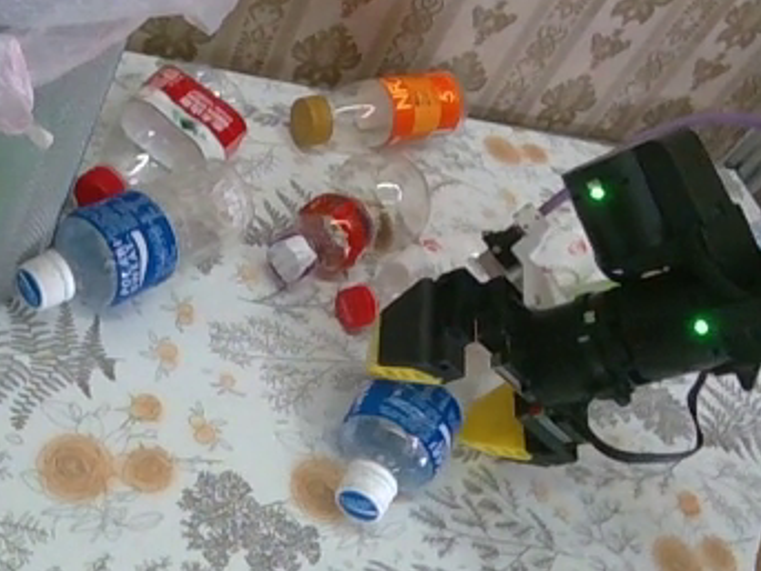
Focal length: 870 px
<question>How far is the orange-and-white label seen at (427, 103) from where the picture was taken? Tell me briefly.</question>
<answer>74.1 cm.</answer>
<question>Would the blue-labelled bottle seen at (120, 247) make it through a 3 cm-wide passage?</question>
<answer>no</answer>
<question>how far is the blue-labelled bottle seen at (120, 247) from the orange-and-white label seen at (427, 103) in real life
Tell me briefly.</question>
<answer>Approximately 33.8 cm.</answer>
